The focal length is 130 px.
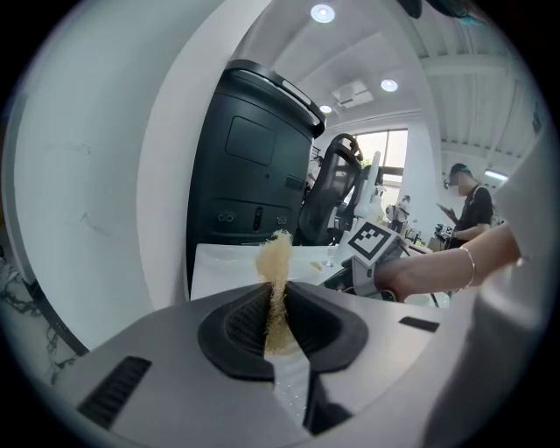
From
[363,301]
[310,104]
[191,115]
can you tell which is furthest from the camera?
[310,104]

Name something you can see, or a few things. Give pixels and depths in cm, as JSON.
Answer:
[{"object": "sponge", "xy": [276, 268], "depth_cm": 10.5}]

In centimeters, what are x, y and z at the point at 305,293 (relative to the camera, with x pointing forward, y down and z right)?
(8.2, 5.0, 1.9)

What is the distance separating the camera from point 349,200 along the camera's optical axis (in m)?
1.172

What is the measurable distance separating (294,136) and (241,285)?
516 millimetres

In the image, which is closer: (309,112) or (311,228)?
(309,112)

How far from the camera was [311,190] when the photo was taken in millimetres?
793

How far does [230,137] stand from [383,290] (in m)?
0.482

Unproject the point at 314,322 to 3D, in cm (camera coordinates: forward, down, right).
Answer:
(6.9, 6.4, 2.3)

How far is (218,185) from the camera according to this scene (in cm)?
36.4

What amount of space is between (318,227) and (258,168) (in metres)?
0.618

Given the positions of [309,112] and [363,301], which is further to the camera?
[309,112]

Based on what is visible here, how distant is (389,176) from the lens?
386.6 cm

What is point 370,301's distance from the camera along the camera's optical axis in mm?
64

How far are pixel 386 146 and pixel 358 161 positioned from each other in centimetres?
531.1

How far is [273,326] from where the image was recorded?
93mm

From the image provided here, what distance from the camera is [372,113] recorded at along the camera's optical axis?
3.398 meters

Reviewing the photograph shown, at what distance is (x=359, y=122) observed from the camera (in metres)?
4.084
